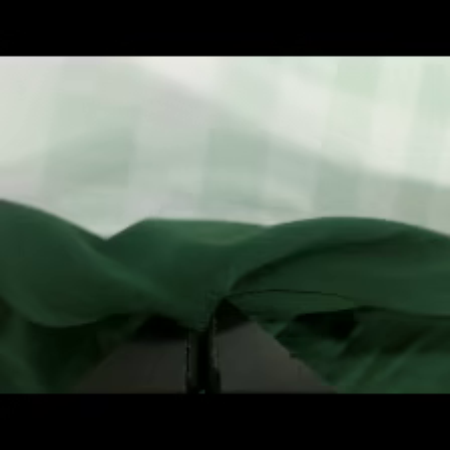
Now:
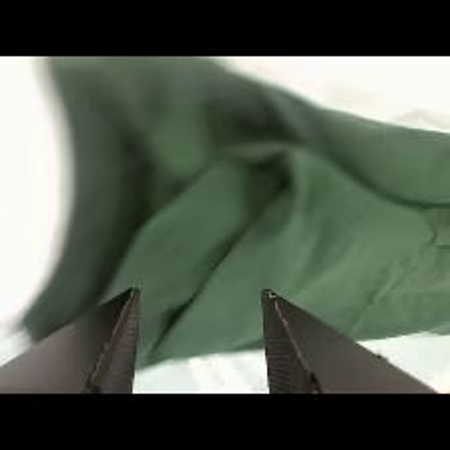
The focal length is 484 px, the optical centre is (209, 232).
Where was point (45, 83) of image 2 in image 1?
out of view
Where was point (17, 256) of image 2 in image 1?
out of view
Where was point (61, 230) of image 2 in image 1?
out of view
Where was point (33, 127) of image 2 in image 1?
out of view
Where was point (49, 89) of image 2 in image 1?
out of view
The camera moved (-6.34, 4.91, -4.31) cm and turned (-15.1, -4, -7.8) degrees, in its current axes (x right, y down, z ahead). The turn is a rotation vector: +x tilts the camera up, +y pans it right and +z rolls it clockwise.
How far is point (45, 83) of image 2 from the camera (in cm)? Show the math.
Same point in image 1: out of view, so can't triangulate
Depth ≈ 21.8 cm
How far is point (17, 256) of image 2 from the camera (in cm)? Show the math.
Same point in image 1: out of view, so can't triangulate
Depth ≈ 25.0 cm
